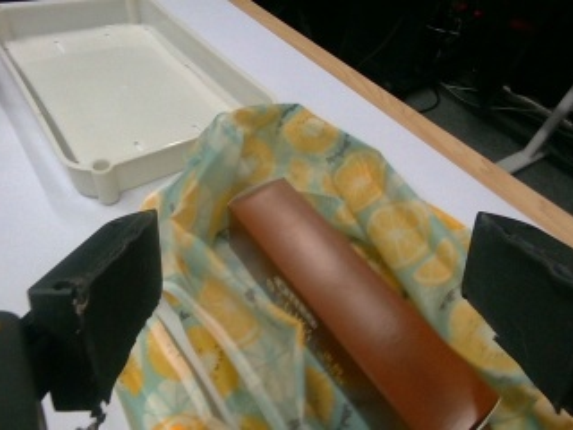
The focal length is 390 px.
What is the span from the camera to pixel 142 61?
47.1 cm

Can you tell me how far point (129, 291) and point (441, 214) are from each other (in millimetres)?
294

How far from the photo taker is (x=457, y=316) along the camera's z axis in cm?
22.6

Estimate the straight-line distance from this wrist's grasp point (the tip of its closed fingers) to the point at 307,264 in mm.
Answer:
130

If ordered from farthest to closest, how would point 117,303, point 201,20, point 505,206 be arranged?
point 201,20 → point 505,206 → point 117,303

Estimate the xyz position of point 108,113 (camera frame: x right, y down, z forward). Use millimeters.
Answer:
(-184, -105, 394)

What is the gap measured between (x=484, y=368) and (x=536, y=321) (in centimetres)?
15.6

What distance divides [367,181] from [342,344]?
0.135m

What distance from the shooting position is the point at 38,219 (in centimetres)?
29.5

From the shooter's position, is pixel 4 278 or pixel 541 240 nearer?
pixel 541 240

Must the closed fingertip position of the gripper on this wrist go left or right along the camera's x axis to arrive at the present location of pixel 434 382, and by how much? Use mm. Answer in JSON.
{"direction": "right", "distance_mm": 70}

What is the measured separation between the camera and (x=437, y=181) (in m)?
0.411

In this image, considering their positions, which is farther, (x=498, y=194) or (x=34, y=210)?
(x=498, y=194)

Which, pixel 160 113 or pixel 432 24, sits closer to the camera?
pixel 160 113

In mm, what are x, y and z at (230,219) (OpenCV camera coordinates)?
(-40, 3, 272)

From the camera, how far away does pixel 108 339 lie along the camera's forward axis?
6.9 centimetres

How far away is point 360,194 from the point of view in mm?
300

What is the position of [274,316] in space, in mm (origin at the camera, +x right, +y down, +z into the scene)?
(-6, 49, 190)

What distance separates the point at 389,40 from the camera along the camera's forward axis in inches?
64.38

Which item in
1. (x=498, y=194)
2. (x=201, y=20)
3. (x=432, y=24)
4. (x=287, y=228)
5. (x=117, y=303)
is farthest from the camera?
(x=432, y=24)

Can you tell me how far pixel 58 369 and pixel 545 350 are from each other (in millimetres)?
85

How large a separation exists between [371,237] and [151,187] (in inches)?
7.46

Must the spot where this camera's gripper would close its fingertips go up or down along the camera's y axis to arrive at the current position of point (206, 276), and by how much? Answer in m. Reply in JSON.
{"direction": "down", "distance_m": 0.030}

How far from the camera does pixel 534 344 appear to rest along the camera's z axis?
74 mm

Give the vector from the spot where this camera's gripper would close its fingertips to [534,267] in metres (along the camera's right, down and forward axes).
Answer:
(0.041, 0.003, -0.040)

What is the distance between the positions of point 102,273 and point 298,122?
27.4 cm

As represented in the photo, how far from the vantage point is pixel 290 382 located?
0.213m
